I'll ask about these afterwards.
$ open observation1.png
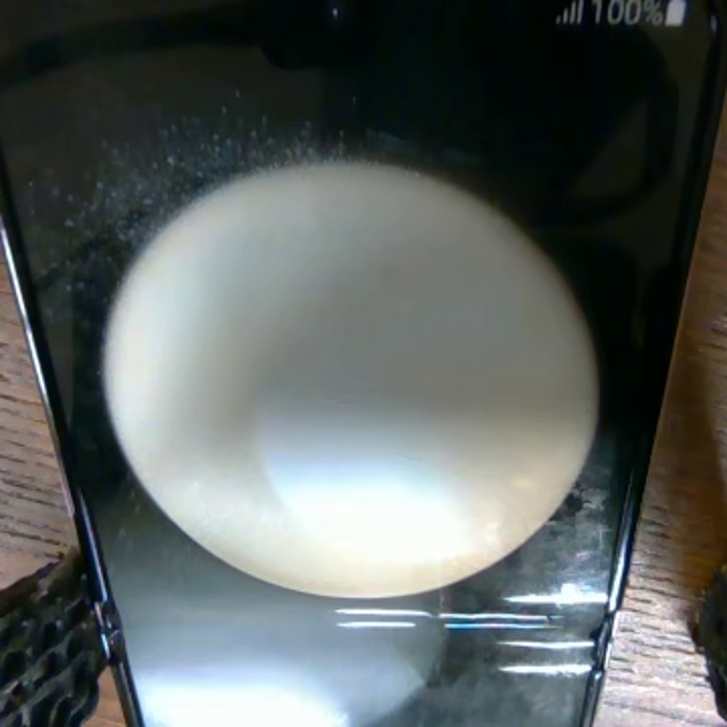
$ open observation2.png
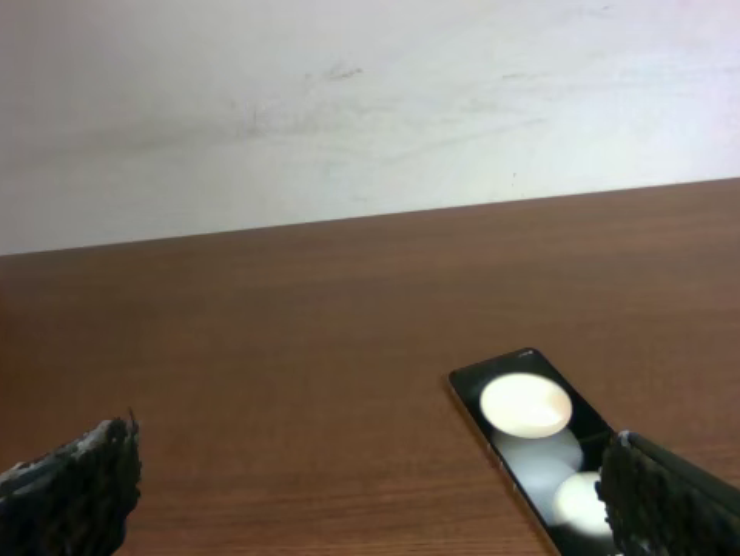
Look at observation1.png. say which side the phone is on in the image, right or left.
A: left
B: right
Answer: B
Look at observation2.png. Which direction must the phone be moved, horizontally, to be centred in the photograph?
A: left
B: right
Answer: A
